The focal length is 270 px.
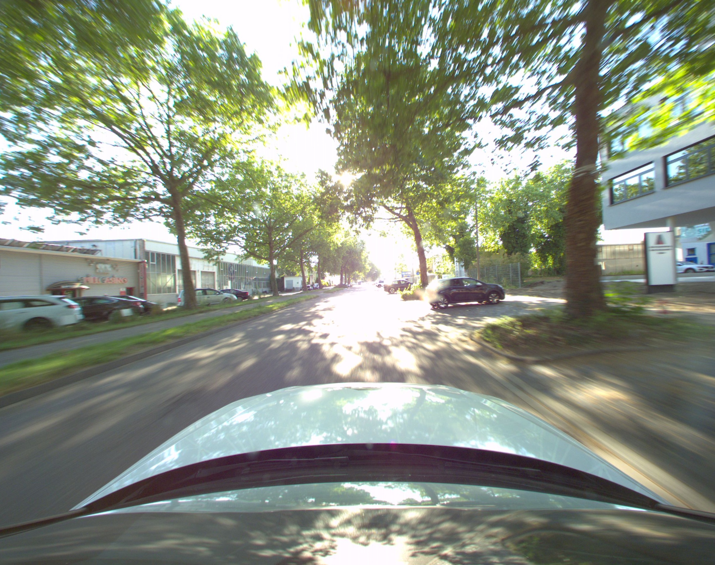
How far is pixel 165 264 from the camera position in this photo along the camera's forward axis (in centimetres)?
3323

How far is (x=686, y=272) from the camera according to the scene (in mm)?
24589

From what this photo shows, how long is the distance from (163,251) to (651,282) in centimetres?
4328

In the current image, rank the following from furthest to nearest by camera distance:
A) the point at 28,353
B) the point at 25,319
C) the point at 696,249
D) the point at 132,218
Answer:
the point at 696,249 > the point at 132,218 > the point at 25,319 > the point at 28,353

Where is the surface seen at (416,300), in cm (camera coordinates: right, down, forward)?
(363, 132, 1790)

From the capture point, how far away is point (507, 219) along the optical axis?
1615 inches

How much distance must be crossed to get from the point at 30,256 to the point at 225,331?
74.8 ft

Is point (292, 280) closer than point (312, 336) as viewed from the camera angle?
No

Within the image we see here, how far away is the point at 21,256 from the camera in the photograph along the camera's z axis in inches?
759

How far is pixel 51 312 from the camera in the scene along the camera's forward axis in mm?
9589

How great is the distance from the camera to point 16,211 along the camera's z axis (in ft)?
35.1

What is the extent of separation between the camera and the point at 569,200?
5702mm

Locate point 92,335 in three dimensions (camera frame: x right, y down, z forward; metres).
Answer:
(-8.09, 1.61, 8.02)

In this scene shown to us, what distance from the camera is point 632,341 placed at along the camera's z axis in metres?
4.75

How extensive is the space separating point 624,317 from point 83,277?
114ft

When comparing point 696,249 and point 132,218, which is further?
point 696,249

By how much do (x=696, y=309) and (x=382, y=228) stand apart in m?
19.4

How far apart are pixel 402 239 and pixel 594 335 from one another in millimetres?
20930

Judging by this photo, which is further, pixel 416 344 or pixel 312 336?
pixel 312 336

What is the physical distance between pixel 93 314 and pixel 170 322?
442 centimetres

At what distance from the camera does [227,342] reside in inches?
281

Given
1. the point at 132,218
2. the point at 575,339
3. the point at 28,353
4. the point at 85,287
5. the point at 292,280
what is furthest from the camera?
the point at 292,280

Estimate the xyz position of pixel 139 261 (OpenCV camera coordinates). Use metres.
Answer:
(-24.03, -2.12, 28.90)
